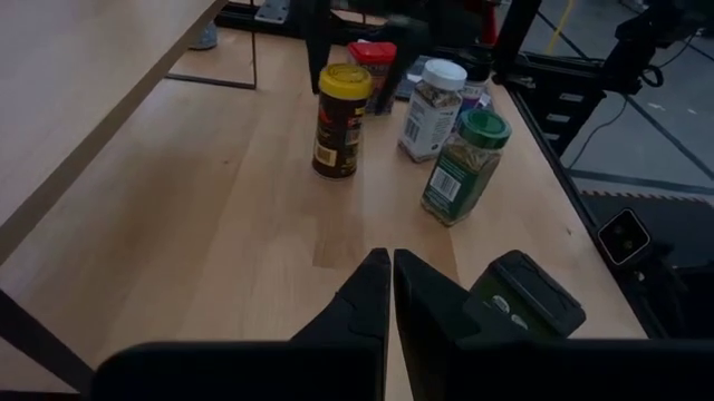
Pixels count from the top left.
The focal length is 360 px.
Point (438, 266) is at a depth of 0.324 m.
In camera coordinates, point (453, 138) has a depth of 0.313 m.
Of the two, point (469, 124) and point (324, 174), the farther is point (324, 174).
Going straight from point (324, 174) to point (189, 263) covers 0.158 m.
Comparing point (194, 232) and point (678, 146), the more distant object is point (678, 146).
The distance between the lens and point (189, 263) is 0.287 m.
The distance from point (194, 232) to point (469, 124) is 0.248 m.
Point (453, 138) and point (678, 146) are 2.819 m apart.
